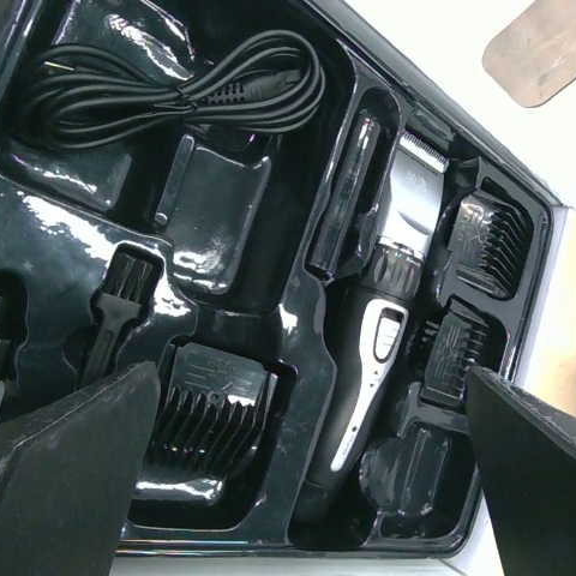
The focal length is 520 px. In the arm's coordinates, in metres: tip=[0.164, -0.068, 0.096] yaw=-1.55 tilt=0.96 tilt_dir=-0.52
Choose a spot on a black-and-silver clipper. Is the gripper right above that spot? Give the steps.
Black-and-silver clipper: pixel (372, 317)
Where the gripper would land: (235, 351)
Gap right in the picture: about 0.060 m
Gap up in the picture: about 0.009 m
Picture right, in the arm's axes = (cos(yaw), sin(yaw)) = (cos(-1.55), sin(-1.55)) = (0.021, -1.000)
Picture up, in the arm's axes = (-sin(yaw), cos(yaw)) = (1.000, 0.021)
Move = gap right * picture right + gap up * picture up = 0.060 * (0.021, -1.000) + 0.009 * (1.000, 0.021) = (0.010, -0.060) m
New position = tip + move = (0.164, -0.068) + (0.010, -0.060) = (0.174, -0.128) m
Length of the move = sqrt(0.010^2 + (-0.060)^2) = 0.061 m
Lined up (within 0.02 m)? 0.061 >= 0.02, so no
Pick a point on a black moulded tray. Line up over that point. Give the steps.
Black moulded tray: pixel (23, 215)
Where the gripper would land: (235, 351)
Gap right in the picture: about -0.066 m
Gap up in the picture: about 0.044 m
Picture right, in the arm's axes = (cos(yaw), sin(yaw)) = (cos(-1.55), sin(-1.55)) = (0.021, -1.000)
Picture up, in the arm's axes = (-sin(yaw), cos(yaw)) = (1.000, 0.021)
Move = gap right * picture right + gap up * picture up = -0.066 * (0.021, -1.000) + 0.044 * (1.000, 0.021) = (0.043, 0.067) m
New position = tip + move = (0.164, -0.068) + (0.043, 0.067) = (0.207, -0.001) m
Length of the move = sqrt(0.043^2 + 0.067^2) = 0.080 m
Lined up to begin with (within 0.02 m)? 0.080 >= 0.02, so no
